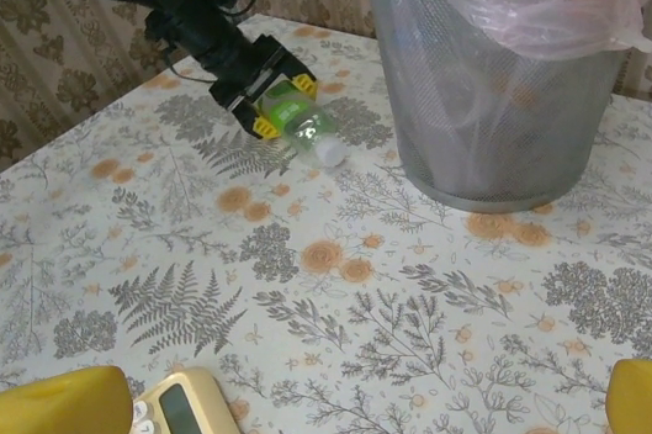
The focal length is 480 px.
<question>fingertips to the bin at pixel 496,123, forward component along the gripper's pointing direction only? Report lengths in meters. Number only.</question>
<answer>0.324</answer>
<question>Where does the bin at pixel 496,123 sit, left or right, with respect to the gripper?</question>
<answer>right</answer>
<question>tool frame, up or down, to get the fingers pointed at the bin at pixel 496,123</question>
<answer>down</answer>
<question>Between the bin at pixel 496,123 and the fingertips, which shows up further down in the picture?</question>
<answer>the fingertips</answer>
